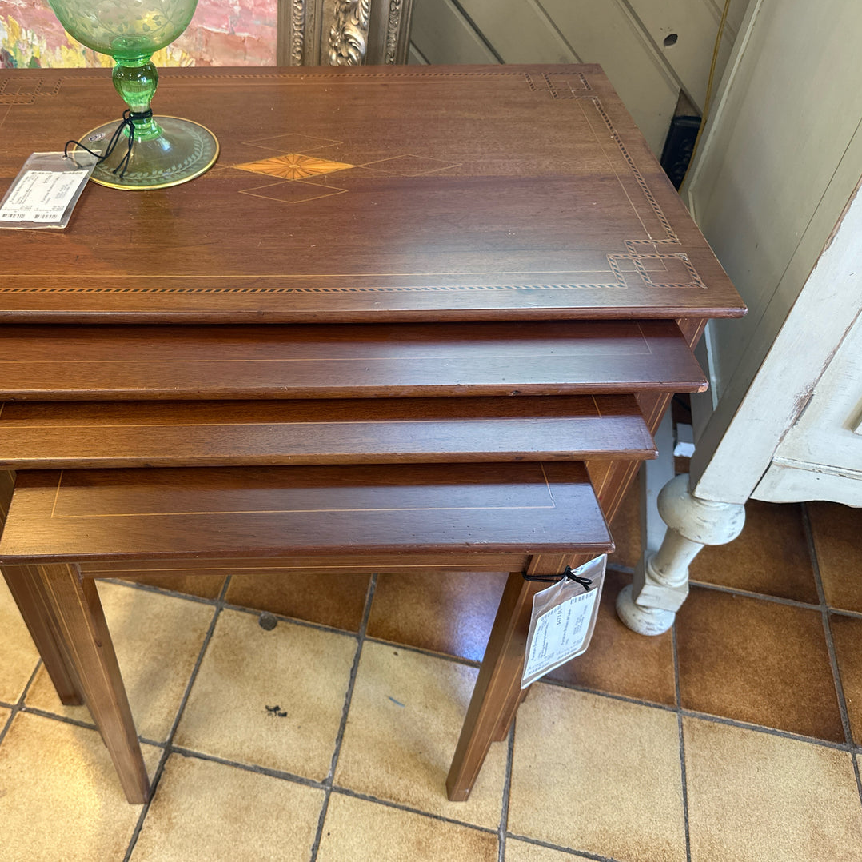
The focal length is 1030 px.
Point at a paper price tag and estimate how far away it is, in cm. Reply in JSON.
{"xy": [562, 622], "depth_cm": 67.1}
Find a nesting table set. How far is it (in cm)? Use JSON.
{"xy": [297, 342], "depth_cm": 64.7}
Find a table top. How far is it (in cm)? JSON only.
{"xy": [312, 210], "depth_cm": 71.3}
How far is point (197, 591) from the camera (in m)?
0.979
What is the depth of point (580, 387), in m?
0.618
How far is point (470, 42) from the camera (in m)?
1.018
